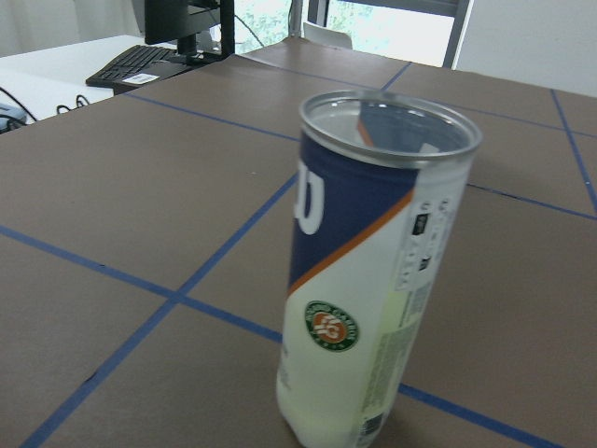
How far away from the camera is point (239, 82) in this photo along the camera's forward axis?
655mm

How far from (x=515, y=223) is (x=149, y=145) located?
16.64 inches

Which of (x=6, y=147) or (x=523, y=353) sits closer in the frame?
(x=523, y=353)

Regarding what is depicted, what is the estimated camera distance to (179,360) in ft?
1.081

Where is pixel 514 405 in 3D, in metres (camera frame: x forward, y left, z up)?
(0.321, -0.160, -0.134)

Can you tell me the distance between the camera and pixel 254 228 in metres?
0.430

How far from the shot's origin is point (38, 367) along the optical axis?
1.046 feet

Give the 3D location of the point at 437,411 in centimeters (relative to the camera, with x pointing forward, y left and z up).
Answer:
(31.3, -10.1, -13.4)

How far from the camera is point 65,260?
387 mm

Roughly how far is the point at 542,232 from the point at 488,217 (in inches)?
2.20

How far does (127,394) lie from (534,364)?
31.4 cm

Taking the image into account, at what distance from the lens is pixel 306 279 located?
211mm

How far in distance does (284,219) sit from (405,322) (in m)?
0.244

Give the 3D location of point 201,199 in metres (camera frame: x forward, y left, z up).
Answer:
(0.454, 0.102, 0.028)

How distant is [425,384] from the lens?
32.7 cm

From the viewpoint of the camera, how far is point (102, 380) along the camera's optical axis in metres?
0.315

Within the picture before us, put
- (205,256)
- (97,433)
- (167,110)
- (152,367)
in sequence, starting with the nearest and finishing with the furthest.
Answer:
(97,433), (152,367), (205,256), (167,110)

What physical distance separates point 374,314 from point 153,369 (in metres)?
0.198

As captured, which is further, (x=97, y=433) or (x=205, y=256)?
(x=205, y=256)

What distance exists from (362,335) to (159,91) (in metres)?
0.519

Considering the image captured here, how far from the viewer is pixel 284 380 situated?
285 mm

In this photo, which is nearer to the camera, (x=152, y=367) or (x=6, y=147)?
(x=152, y=367)

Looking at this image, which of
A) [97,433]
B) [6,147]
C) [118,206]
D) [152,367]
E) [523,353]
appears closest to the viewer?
[97,433]
